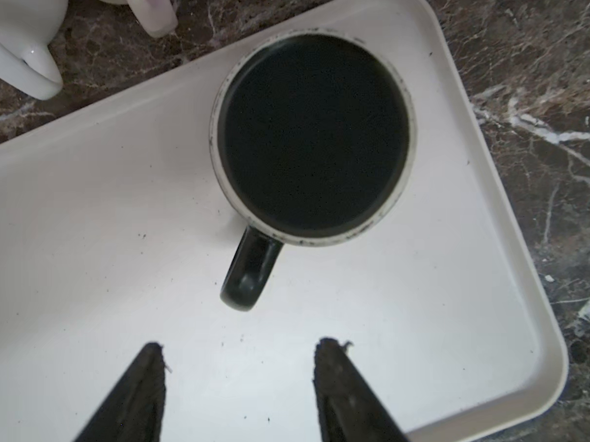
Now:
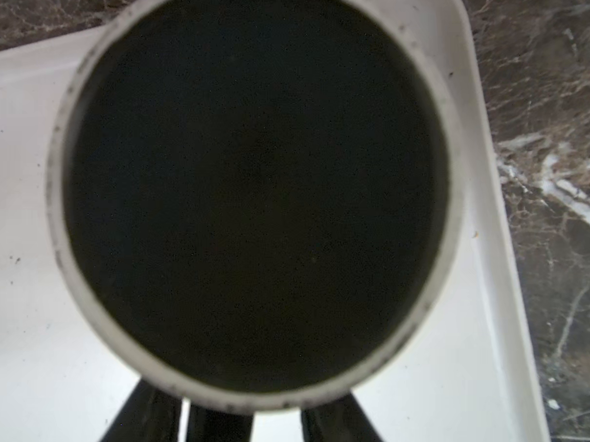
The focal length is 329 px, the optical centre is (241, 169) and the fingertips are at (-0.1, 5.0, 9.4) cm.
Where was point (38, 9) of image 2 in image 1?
[135, 59]
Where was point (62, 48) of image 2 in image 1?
[160, 82]
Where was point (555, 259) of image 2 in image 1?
[530, 172]
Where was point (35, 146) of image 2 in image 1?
[148, 154]
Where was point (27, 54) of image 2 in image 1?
[139, 89]
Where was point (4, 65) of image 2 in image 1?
[120, 101]
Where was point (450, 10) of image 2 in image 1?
[422, 11]
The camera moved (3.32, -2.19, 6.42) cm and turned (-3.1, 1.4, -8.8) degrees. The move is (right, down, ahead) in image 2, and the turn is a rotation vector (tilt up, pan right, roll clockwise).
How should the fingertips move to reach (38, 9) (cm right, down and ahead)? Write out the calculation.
Same point in image 1: (135, 59)
Lens distortion: small
Corrected for the turn = (135, 59) rotated by (3.1, -1.4, 8.8) degrees = (144, 22)
Disparity in x = 144 - 38 = 106 px
Pixels from centre = 144 - 241 = -97 px
Depth = (focal length · move right - pixels from centre · move ahead) / disparity = (329 · 3.32 - (-97) · 6.42) / 106 = (1092.28 - (-622.74)) / 106 = 1715.02 / 106 = 16.2 cm
Right of the camera ≈ -10.1 cm
Down from the camera ≈ -7.4 cm
From the fingertips = (right, down, depth) - fingertips = (-10.1, -7.4, 16.2) - (-0.1, 5.0, 9.4) = (-10.0, -12.4, 6.8) cm
Would closing now pinch that exact spot? no
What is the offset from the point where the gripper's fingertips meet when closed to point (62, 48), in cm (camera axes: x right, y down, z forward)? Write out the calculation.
Same point in image 1: (160, 82)
Lens distortion: small
Corrected for the turn = (160, 82) rotated by (3.1, -1.4, 8.8) degrees = (166, 50)
Disparity in x = 166 - 62 = 104 px
Pixels from centre = 166 - 241 = -75 px
Depth = (focal length · move right - pixels from centre · move ahead) / disparity = (329 · 3.32 - (-75) · 6.42) / 104 = (1092.28 - (-481.5)) / 104 = 1573.78 / 104 = 15.1 cm
Right of the camera ≈ -8.2 cm
Down from the camera ≈ -5.2 cm
From the fingertips = (right, down, depth) - fingertips = (-8.2, -5.2, 15.1) - (-0.1, 5.0, 9.4) = (-8.1, -10.2, 5.7) cm
Would closing now pinch that exact spot? no
